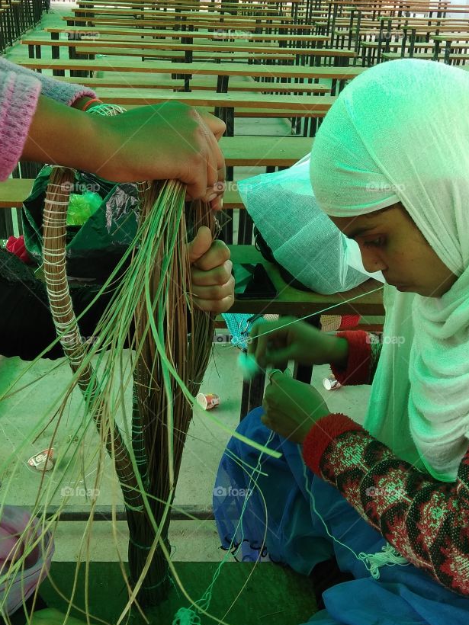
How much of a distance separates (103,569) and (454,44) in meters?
10.5

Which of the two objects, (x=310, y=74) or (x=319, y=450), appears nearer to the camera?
(x=319, y=450)

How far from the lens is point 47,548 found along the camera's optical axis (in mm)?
935

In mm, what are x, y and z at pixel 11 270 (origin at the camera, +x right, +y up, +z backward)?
(-438, 83, -1293)

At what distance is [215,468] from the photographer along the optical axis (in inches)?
93.7

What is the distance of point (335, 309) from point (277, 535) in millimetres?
673

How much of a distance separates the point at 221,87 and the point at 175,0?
4.18 meters

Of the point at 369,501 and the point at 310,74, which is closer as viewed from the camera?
the point at 369,501

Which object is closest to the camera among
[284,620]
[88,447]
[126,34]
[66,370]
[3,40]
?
[88,447]

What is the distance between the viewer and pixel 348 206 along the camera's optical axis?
3.35 feet

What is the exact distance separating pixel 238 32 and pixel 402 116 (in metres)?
7.31

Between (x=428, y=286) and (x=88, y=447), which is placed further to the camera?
(x=428, y=286)

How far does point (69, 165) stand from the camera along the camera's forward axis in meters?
0.66

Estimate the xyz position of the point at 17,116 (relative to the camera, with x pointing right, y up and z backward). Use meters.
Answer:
(-0.18, 0.16, -0.55)

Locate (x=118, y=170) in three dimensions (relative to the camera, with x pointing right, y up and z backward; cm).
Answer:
(-12, 14, -67)

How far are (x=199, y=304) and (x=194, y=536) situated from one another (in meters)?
1.35

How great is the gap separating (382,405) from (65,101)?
34.6 inches

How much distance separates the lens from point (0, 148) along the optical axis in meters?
0.55

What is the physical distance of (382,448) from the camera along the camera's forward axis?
1088 millimetres

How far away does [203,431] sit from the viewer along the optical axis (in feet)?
6.91

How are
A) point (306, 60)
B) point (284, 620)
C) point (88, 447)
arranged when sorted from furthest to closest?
point (306, 60) > point (284, 620) > point (88, 447)

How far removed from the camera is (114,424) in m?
0.85

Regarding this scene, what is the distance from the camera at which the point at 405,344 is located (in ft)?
4.34
